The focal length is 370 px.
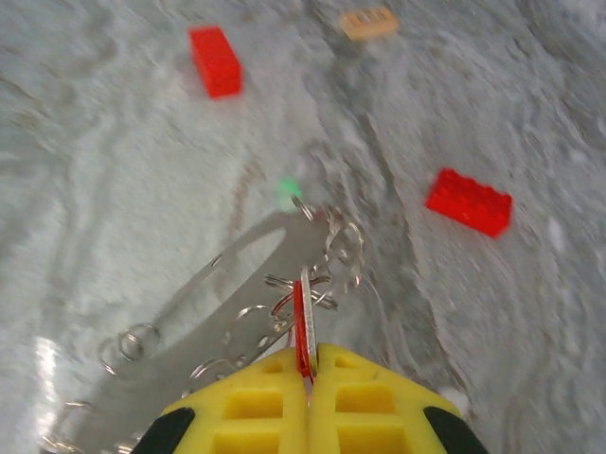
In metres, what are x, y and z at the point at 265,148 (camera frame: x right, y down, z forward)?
(-0.032, -0.066, 0.309)

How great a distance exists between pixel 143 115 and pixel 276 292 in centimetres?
18.8

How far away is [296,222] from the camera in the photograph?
27.9 cm

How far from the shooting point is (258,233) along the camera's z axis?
10.59 inches

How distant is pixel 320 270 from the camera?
0.262 m

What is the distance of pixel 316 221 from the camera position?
282 millimetres

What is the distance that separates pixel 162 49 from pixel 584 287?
1.387 feet

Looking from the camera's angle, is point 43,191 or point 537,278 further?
point 537,278

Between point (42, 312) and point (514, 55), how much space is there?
0.535 metres

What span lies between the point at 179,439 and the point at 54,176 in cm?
27.4

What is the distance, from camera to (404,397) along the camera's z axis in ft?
0.216

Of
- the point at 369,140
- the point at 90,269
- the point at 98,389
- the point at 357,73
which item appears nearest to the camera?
the point at 98,389

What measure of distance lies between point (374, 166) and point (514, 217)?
5.02 inches

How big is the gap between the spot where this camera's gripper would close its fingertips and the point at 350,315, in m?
0.160

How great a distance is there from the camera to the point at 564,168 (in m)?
0.356

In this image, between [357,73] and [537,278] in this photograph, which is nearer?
[537,278]

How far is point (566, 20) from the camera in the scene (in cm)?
50.8

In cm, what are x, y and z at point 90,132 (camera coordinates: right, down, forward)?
(-16.9, -7.5, 29.0)

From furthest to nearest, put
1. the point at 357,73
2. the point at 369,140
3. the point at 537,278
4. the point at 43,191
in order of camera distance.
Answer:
the point at 357,73
the point at 369,140
the point at 537,278
the point at 43,191

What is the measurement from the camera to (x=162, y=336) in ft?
0.734

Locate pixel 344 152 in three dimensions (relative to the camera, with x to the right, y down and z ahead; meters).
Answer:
(0.035, -0.065, 0.321)

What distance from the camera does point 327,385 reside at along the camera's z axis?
7.1cm

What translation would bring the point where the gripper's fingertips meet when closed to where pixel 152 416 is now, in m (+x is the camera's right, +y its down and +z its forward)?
(-0.085, 0.069, 0.109)

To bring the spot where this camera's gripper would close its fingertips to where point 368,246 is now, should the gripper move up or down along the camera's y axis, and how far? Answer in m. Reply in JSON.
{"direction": "up", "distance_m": 0.021}

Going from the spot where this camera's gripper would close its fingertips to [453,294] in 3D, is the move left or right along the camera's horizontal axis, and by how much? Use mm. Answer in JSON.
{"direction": "right", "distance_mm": 107}

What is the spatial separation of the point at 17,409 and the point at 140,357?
2.48 inches

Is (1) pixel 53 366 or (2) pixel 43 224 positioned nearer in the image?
(1) pixel 53 366
